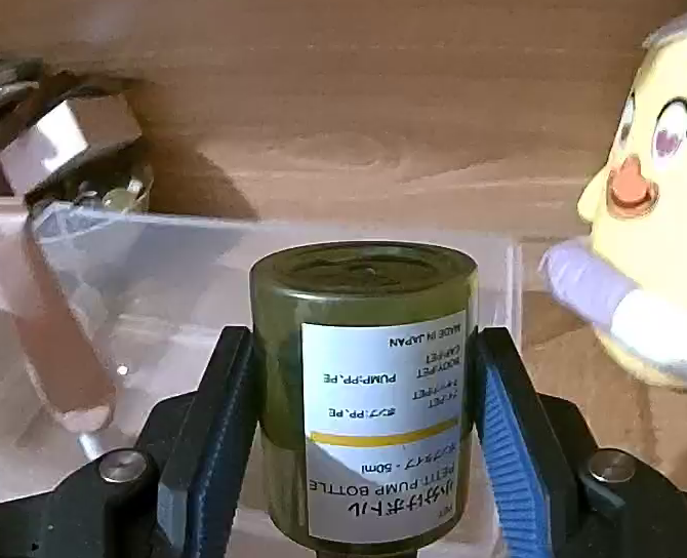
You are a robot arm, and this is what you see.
The camera sees point column 354, row 409 at a depth of 99 millimeters.
The Euclidean distance from point column 354, row 409 to point column 529, row 536 measures 35 millimeters.
Between point column 147, row 166 and point column 27, row 471, the lens is nearest to point column 27, row 471.
Of point column 238, row 141 and point column 529, row 536, the one sitting further away is point column 238, row 141.
Depth-wise, of point column 124, row 412 and point column 3, row 11, the nearer is point column 124, row 412.
The straight-line distance between point column 147, row 166 and point column 238, row 141 is 65 millimeters.
The Euclidean distance from point column 27, row 471 to point column 3, row 11 measures 345 millimeters.
